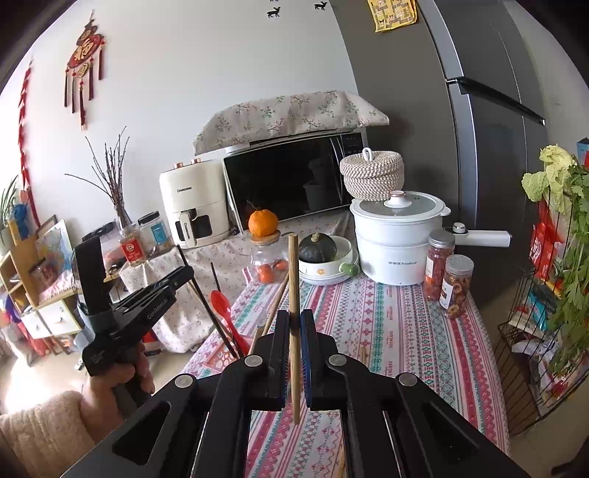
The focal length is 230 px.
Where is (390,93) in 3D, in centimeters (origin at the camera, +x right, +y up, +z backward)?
(33.9, 59.7, -60.9)

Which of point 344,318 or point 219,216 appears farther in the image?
point 219,216

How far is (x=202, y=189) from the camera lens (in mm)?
668

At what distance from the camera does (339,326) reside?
43.3 centimetres

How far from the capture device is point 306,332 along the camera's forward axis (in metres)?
0.097

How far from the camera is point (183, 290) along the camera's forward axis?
761 mm

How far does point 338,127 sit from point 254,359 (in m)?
0.679

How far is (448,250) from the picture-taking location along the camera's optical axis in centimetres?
35.9

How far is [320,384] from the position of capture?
0.069 m

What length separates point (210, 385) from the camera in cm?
6.7

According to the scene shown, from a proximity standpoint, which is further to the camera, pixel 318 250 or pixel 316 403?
pixel 318 250

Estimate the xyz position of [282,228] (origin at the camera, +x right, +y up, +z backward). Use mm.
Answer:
(-44, 99, -748)

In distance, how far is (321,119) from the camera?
0.569 m

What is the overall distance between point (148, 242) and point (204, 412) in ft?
2.728

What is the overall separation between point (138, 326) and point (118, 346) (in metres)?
0.027

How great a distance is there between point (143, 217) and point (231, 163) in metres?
0.406

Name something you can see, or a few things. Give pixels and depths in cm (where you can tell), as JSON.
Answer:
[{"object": "woven basket", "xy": [372, 177], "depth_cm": 47.1}, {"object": "wooden chopstick", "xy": [293, 279]}, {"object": "grey fridge", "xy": [460, 110], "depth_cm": 37.1}, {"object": "patterned tablecloth", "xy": [397, 331], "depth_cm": 38.6}, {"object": "white pot", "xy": [397, 238], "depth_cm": 42.3}]

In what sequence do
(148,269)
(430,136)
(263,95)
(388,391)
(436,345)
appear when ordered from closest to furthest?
(388,391) → (436,345) → (430,136) → (148,269) → (263,95)
